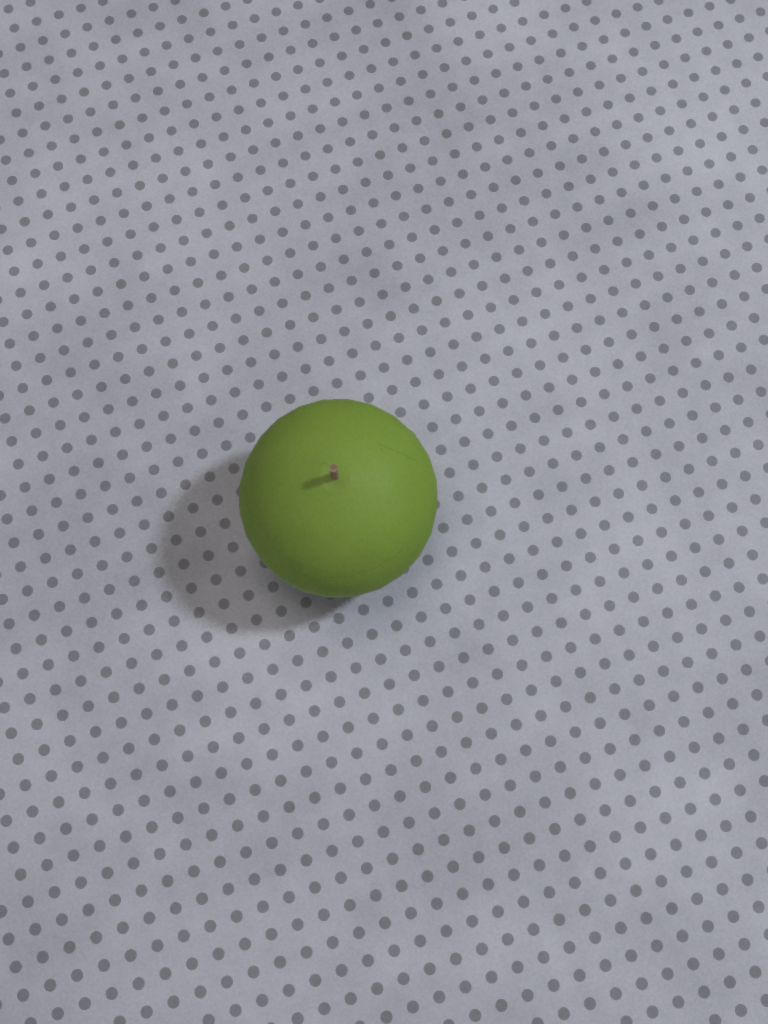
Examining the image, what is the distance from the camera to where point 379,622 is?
14.56 inches

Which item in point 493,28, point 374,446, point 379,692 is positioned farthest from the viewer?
point 493,28

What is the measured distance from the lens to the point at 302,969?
0.346m

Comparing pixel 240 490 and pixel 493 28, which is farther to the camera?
pixel 493 28

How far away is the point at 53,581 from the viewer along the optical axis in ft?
1.223

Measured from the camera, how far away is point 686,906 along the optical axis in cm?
35.0

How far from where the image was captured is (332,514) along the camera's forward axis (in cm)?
31.7

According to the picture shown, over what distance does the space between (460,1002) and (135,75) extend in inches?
14.38

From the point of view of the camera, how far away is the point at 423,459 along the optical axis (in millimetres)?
336

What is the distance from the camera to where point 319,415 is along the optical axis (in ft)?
1.080

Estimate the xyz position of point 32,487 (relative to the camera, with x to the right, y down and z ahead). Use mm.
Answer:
(-128, -9, 380)

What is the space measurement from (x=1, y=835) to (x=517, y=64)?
13.71 inches

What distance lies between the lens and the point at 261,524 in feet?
1.071

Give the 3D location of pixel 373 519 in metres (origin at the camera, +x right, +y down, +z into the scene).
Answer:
(-0.003, 0.002, 0.319)

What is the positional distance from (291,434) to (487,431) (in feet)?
0.292

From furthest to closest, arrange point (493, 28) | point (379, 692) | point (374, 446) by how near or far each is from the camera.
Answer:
point (493, 28) → point (379, 692) → point (374, 446)

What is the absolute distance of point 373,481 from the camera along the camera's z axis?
0.319 m

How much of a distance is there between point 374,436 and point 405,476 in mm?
16

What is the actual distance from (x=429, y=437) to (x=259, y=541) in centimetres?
8.6

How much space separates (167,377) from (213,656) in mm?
106

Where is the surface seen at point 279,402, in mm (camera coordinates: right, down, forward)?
(-39, -41, 387)

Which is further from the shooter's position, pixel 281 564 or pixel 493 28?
pixel 493 28
